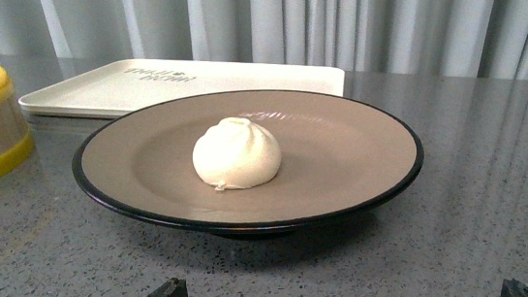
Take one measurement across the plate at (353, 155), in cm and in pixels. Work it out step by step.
Physical span ≈ 20.2 cm
Edge pixels: (74, 170), (422, 154)
Span in pixels = √((422 - 74)² + (170 - 154)²) = 348 px
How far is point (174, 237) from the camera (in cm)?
24.0
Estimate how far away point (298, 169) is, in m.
0.28
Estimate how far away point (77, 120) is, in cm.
43.0
